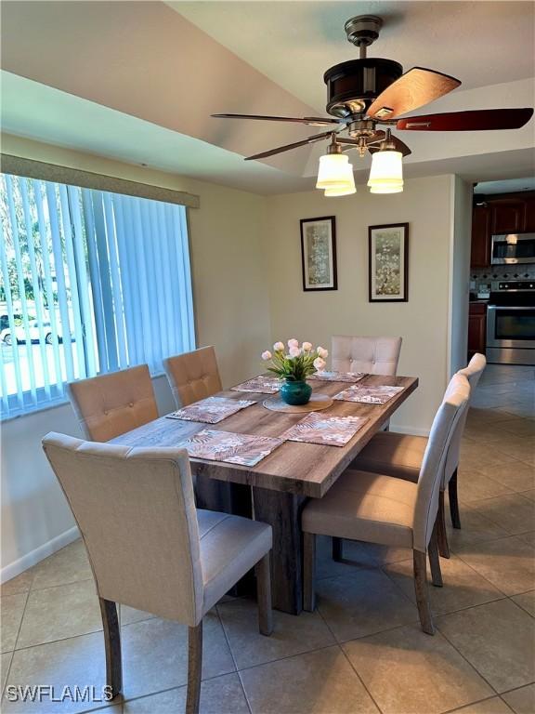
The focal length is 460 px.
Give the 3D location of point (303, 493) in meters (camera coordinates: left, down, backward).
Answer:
(-0.12, 0.46, -1.56)

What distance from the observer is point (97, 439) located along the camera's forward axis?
219 cm

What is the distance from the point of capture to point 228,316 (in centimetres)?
408

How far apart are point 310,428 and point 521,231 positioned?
231 inches

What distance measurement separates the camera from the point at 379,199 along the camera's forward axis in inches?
157

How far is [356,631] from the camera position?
74.0 inches

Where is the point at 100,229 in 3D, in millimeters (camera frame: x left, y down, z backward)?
(1012, -776, -2787)

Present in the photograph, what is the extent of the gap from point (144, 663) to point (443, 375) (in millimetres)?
3164

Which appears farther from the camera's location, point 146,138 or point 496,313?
point 496,313

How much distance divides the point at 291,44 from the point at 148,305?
1789 millimetres

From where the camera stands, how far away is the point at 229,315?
4.09 metres

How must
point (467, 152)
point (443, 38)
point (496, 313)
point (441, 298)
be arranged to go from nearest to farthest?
1. point (443, 38)
2. point (467, 152)
3. point (441, 298)
4. point (496, 313)

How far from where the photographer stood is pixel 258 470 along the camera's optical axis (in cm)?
164

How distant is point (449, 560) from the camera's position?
2.32 meters

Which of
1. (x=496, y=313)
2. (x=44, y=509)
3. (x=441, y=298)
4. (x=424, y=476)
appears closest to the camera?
(x=424, y=476)

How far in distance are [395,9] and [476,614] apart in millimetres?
2519

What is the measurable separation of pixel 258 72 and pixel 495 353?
5.63 meters

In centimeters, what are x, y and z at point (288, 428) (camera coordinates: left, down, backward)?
(-10, 33, -210)

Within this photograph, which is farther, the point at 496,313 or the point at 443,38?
the point at 496,313

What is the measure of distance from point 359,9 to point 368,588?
2487 mm

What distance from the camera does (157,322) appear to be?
10.7ft

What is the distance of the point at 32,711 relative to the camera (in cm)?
158

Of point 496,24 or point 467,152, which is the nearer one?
point 496,24
